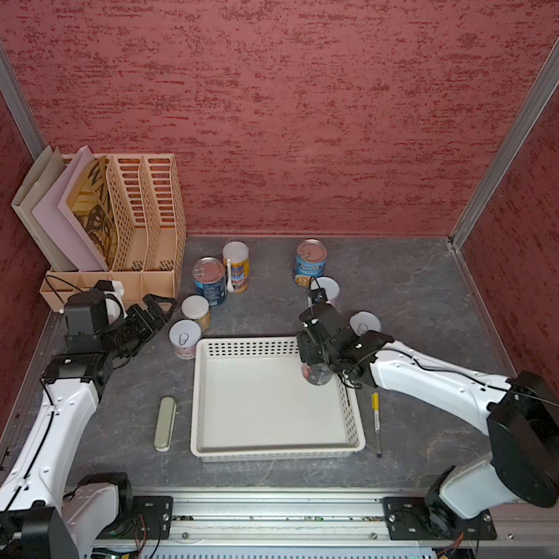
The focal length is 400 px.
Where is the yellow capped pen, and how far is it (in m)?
(376, 396), 0.899 m
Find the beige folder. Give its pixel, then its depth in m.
(49, 166), 0.957 m
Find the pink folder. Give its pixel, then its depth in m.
(56, 213), 0.881 m
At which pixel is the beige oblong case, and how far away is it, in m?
(168, 407), 0.857 m
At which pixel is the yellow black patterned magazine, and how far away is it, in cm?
(92, 201), 100.4 cm
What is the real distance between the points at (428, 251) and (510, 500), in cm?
79.5
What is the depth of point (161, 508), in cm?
76.0
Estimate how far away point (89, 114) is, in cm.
96.0
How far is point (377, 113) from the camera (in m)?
0.952
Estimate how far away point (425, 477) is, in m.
0.801
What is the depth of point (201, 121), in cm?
96.9
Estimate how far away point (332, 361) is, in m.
0.664
